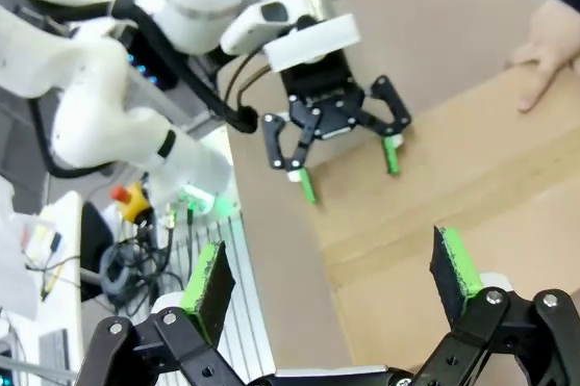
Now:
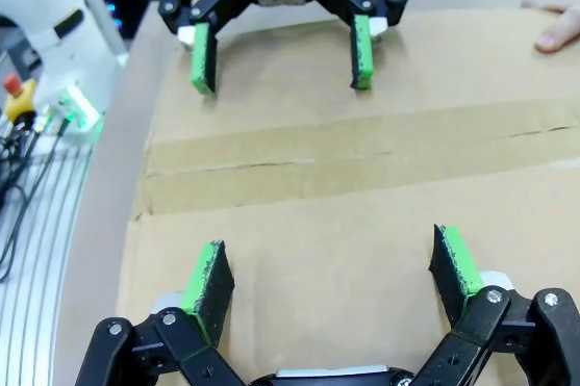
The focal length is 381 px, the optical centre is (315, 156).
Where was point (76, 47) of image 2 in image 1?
[178, 157]
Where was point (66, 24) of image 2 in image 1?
[165, 146]
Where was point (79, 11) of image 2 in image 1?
[170, 132]
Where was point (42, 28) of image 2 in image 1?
[147, 157]
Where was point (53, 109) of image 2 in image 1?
[174, 205]
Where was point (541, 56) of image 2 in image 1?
[522, 115]
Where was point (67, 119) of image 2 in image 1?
[189, 209]
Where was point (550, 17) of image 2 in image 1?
[527, 72]
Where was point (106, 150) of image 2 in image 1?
[255, 236]
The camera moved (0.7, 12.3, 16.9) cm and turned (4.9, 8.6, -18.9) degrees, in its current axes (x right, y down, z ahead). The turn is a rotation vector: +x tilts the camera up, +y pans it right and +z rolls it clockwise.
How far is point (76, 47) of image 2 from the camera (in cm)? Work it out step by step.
In image 1: (178, 157)
Lens distortion: too large to triangulate
Depth ≈ 48.1 cm
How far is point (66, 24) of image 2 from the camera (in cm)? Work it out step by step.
In image 1: (165, 146)
Lens distortion: too large to triangulate
Depth ≈ 44.7 cm
